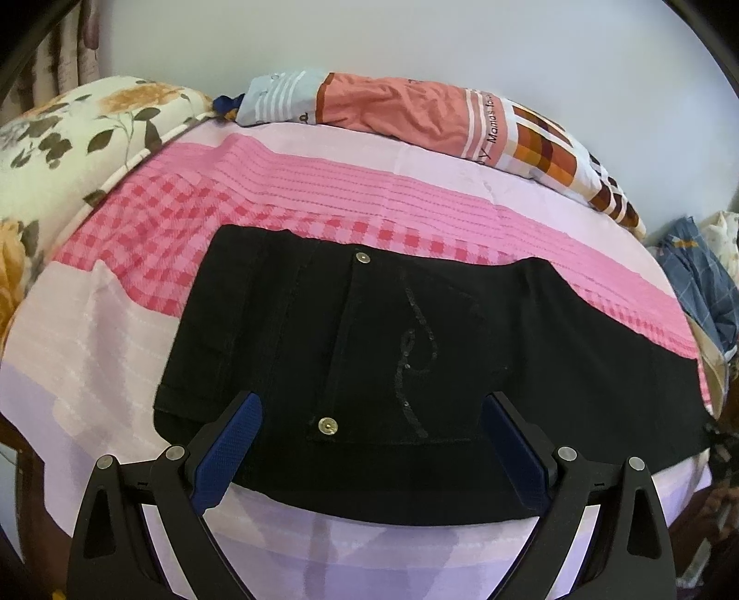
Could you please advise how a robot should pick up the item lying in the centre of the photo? Pinch a edge of the soft black cloth gently and lift it slowly, taking care not to catch the sheet underneath.
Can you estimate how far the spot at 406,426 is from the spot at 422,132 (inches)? approx. 18.8 in
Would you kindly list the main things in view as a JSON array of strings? ["black cloth item with round metallic buttons", "pink and white bed sheet with a checked pattern", "floral pillow", "rolled multicoloured fabric", "blue fabric", "gripper jaws with blue pads"]
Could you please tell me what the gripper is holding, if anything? The gripper's jaws are open and do not appear to be holding anything.
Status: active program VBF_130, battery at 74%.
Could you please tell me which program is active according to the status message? The active program is VBF_130.
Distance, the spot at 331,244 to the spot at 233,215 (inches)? approx. 5.1 in
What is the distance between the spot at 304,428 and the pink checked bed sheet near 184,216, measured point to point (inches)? approx. 9.7 in
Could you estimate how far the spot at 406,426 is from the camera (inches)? approx. 6.0 in
